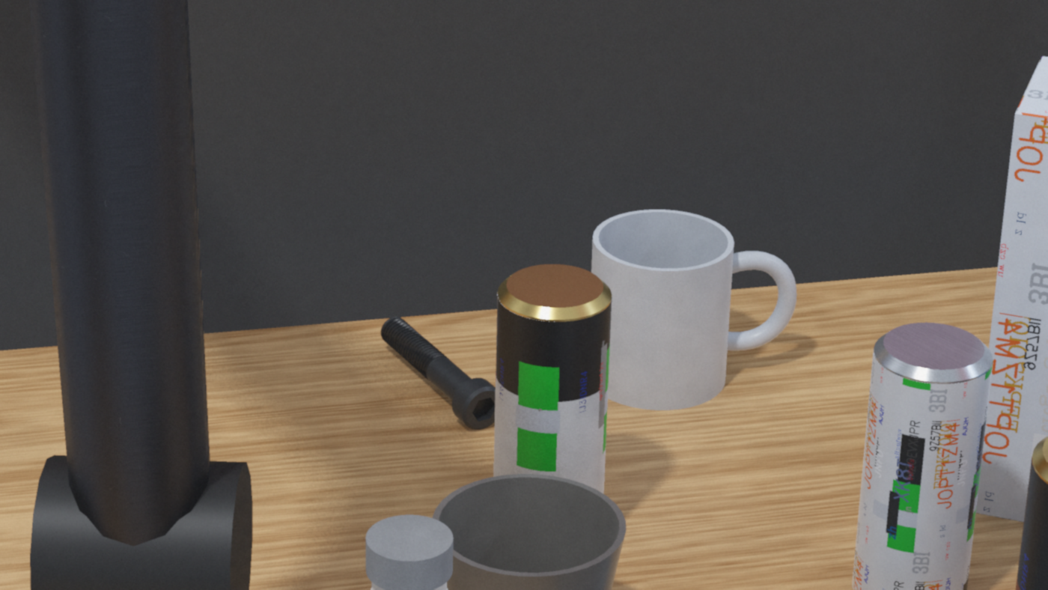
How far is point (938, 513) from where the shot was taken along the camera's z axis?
124.6 cm

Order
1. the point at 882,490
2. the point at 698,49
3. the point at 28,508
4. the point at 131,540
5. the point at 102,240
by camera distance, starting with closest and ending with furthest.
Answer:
1. the point at 102,240
2. the point at 131,540
3. the point at 882,490
4. the point at 28,508
5. the point at 698,49

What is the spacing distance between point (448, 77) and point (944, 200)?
0.337 meters

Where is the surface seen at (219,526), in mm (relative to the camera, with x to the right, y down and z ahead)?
(-118, 90, 1076)

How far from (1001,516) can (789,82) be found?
407 millimetres

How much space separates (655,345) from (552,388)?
170mm

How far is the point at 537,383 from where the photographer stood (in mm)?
1276

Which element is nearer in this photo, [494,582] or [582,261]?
[494,582]

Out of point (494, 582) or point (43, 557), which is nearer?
point (43, 557)

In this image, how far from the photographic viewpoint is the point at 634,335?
4.711 feet

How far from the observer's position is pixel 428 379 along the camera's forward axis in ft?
4.783

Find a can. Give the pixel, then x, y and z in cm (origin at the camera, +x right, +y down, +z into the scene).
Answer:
[552,373], at (1.3, 3.6, 127.2)

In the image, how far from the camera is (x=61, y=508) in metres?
1.080

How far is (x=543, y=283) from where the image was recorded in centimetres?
128.3

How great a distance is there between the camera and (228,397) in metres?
1.454

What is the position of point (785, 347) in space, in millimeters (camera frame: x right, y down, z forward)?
(144, 29, 1518)

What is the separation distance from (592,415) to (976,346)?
182 mm

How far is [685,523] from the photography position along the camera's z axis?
4.437 ft
